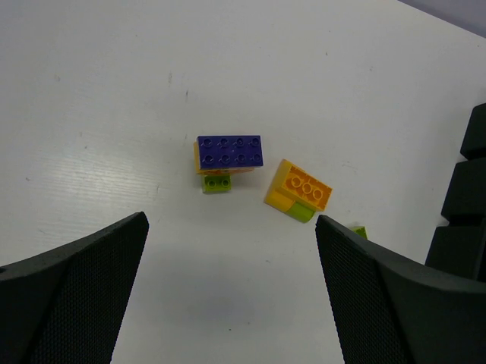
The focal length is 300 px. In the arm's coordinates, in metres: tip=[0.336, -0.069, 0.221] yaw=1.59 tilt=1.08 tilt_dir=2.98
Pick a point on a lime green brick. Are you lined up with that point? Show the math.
Lime green brick: pixel (213, 183)
Spot straight below the gripper: (181, 228)
Gap right in the image ≈ 0.032 m
Gap up in the image ≈ 0.050 m
Image right, in the arm's axes = (cos(yaw), sin(yaw)) = (cos(1.59), sin(1.59)) = (-0.019, 1.000)
Image up, in the arm's axes = (-sin(yaw), cos(yaw)) = (-1.000, -0.019)
Move = gap right · image right + gap up · image up = 0.032 · (-0.019, 1.000) + 0.050 · (-1.000, -0.019) = (-0.051, 0.031) m
New position = tip + move = (0.336, -0.069) + (-0.051, 0.031) = (0.285, -0.038) m
Length of the move = √((-0.051)² + 0.031²) = 0.060 m
Lined up (within 0.02 m)? 0.060 ≥ 0.02, so no
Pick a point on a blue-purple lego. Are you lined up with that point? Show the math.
Blue-purple lego: pixel (223, 152)
Spot straight below the gripper: (181, 228)
Gap right in the image ≈ 0.026 m
Gap up in the image ≈ 0.070 m
Image right, in the arm's axes = (cos(yaw), sin(yaw)) = (cos(1.59), sin(1.59)) = (-0.019, 1.000)
Image up, in the arm's axes = (-sin(yaw), cos(yaw)) = (-1.000, -0.019)
Move = gap right · image right + gap up · image up = 0.026 · (-0.019, 1.000) + 0.070 · (-1.000, -0.019) = (-0.070, 0.025) m
New position = tip + move = (0.336, -0.069) + (-0.070, 0.025) = (0.266, -0.044) m
Length of the move = √((-0.070)² + 0.025²) = 0.074 m
Lined up (within 0.02 m)? 0.074 ≥ 0.02, so no
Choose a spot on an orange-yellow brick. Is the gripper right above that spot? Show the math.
Orange-yellow brick: pixel (292, 185)
Spot straight below the gripper: (181, 228)
Gap right in the image ≈ 0.123 m
Gap up in the image ≈ 0.051 m
Image right, in the arm's axes = (cos(yaw), sin(yaw)) = (cos(1.59), sin(1.59)) = (-0.019, 1.000)
Image up, in the arm's axes = (-sin(yaw), cos(yaw)) = (-1.000, -0.019)
Move = gap right · image right + gap up · image up = 0.123 · (-0.019, 1.000) + 0.051 · (-1.000, -0.019) = (-0.053, 0.122) m
New position = tip + move = (0.336, -0.069) + (-0.053, 0.122) = (0.283, 0.053) m
Length of the move = √((-0.053)² + 0.122²) = 0.133 m
Lined up (within 0.02 m)? 0.133 ≥ 0.02, so no
